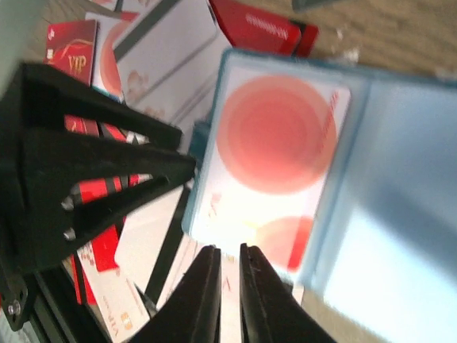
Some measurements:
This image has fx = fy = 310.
<question>How far apart are the fingertips and the pale VIP card located at x=123, y=310? [cm]</question>
<answer>18.2 cm</answer>
